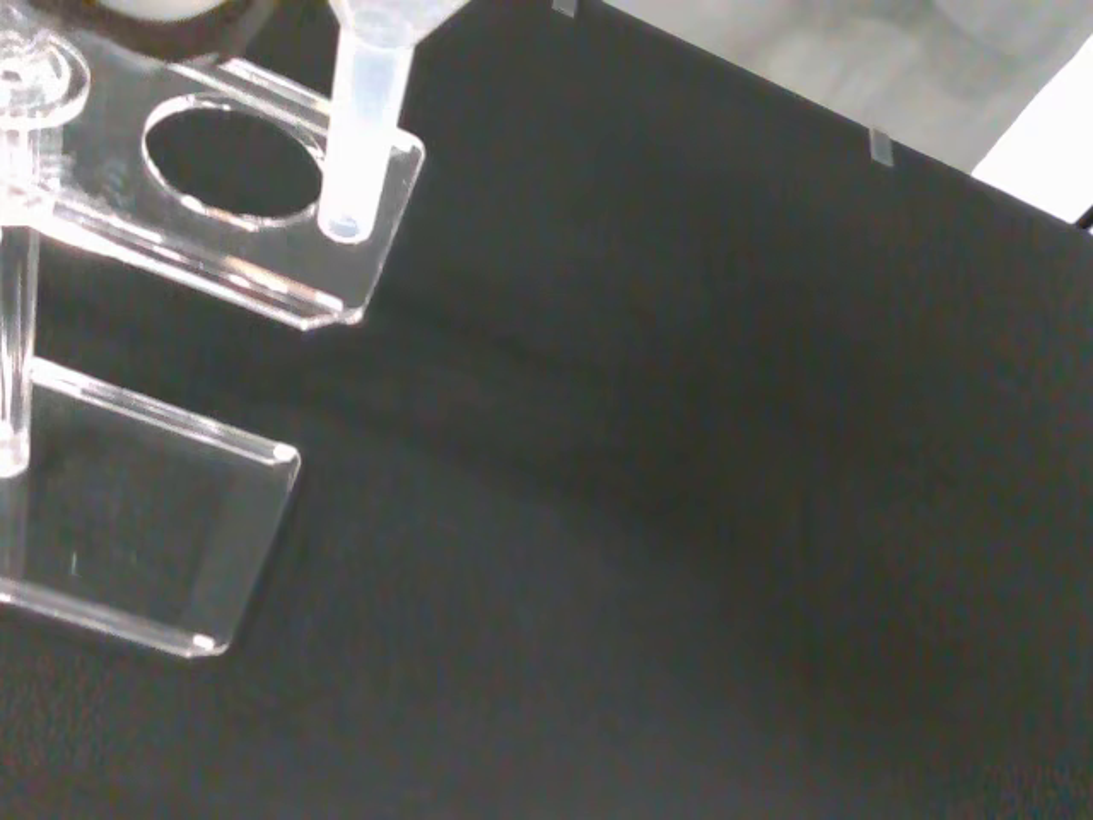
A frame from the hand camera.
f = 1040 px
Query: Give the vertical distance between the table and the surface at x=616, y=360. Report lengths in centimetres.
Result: 0.0 centimeters
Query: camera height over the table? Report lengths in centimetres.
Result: 37.7 centimeters
